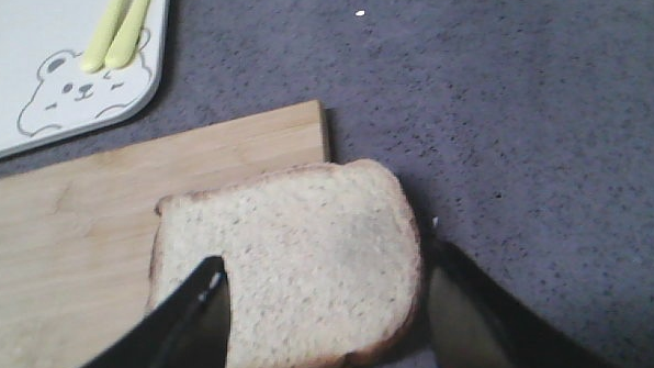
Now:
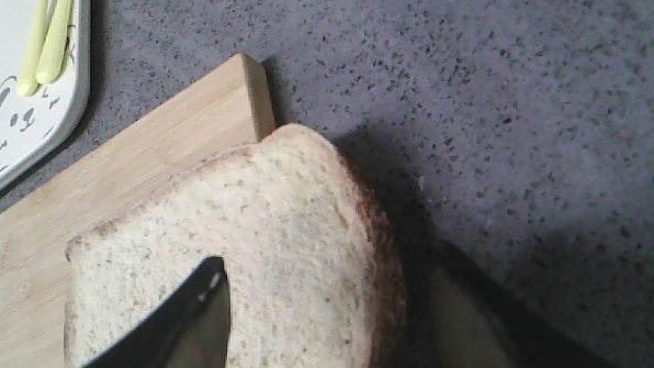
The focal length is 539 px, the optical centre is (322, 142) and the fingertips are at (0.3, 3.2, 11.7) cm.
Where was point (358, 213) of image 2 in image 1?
[410, 225]
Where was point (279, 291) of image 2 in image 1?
[346, 262]
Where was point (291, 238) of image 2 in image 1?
[359, 231]
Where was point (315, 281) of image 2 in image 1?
[374, 260]
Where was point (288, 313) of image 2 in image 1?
[352, 276]
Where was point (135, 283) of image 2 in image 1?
[224, 239]
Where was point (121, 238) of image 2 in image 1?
[212, 205]
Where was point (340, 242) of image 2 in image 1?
[395, 240]
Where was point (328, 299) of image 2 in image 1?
[383, 272]
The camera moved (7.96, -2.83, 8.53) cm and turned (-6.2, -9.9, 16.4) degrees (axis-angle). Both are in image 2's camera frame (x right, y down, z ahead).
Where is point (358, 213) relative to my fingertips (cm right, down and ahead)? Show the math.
Match in image 1: (410, 225)
Lens distortion: small
Without the rotation = (410, 225) rotated by (6.2, 9.9, -16.4) degrees = (520, 126)
Shift in x = 520 - 358 = 162 px
Pixels from centre = 520 - 322 = 198 px
Depth = (focal length * move right - pixels from centre * move ahead) / shift = (539 * 7.96 - 198 * 8.53) / 162 = (4290.44 - 1688.94) / 162 = 2601.5 / 162 = 16.1 cm
Right of the camera = (x - centre x) * depth / focal length = (358 - 322) * 16.1 / 539 = 1.1 cm
Down from the camera = (y - centre y) * depth / focal length = (213 - 142) * 16.1 / 539 = 2.1 cm
From the fingertips = (right, down, depth) - fingertips = (1.1, 2.1, 16.1) - (0.3, 3.2, 11.7) = (0.8, -1.1, 4.4) cm
If I closed now, would that point be between the fingertips? no
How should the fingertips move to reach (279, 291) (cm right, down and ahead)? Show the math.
Match in image 1: (346, 262)
Lens distortion: small
Without the rotation = (346, 262) rotated by (6.2, 9.9, -16.4) degrees = (464, 180)
Shift in x = 464 - 279 = 185 px
Pixels from centre = 464 - 322 = 142 px
Depth = (focal length * move right - pixels from centre * move ahead) / shift = (539 * 7.96 - 142 * 8.53) / 185 = (4290.44 - 1211.26) / 185 = 3079.18 / 185 = 16.6 cm
Right of the camera = (x - centre x) * depth / focal length = (279 - 322) * 16.6 / 539 = -1.3 cm
Down from the camera = (y - centre y) * depth / focal length = (291 - 142) * 16.6 / 539 = 4.6 cm
From the fingertips = (right, down, depth) - fingertips = (-1.3, 4.6, 16.6) - (0.3, 3.2, 11.7) = (-1.6, 1.4, 4.9) cm
If I closed now, would that point be between the fingertips? no
